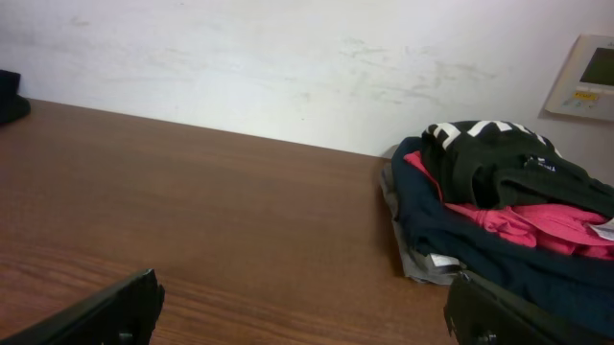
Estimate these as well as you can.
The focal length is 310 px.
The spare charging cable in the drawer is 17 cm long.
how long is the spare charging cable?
17 cm
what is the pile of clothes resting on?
the brown wooden surface
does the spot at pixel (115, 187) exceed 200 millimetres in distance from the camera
yes
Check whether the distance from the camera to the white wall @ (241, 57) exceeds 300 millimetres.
yes
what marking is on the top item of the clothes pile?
white stripes
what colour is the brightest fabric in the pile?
pink
